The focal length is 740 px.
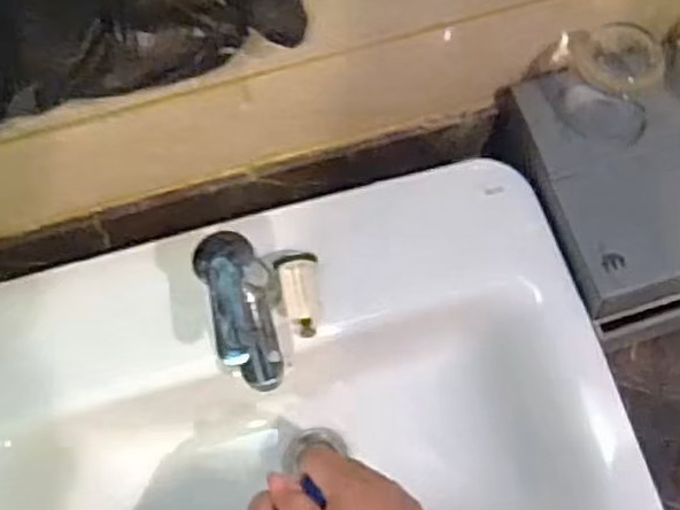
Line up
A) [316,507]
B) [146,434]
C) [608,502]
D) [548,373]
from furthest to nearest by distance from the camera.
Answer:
[146,434], [548,373], [608,502], [316,507]

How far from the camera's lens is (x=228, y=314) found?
0.57m

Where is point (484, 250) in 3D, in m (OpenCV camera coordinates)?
(0.133, -0.003, 0.668)

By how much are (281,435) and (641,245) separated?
1.265 feet

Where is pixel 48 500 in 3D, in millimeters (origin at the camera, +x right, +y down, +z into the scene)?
(-235, 203, 638)

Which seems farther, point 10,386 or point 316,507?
point 10,386

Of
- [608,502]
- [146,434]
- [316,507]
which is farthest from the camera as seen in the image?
[146,434]

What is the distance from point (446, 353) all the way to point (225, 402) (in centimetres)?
21.8

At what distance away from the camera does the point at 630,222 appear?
24.10 inches

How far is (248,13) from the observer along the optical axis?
0.51 metres

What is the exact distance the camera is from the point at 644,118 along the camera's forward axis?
0.65m

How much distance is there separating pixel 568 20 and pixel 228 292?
0.38 m

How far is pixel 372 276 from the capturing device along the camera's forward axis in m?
0.69

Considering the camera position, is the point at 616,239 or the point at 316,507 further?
the point at 616,239

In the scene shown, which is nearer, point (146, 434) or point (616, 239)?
point (616, 239)

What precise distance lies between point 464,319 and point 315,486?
0.24 m

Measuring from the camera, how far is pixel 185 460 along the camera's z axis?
702 mm

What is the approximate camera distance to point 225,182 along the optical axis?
2.370ft

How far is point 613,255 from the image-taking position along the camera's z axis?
0.60 metres

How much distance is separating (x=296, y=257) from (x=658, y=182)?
1.057 ft

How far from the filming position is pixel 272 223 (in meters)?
0.68

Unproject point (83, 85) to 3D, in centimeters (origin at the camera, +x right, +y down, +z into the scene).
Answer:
(-15.4, -10.2, 49.5)

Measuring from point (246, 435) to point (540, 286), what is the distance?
1.041ft
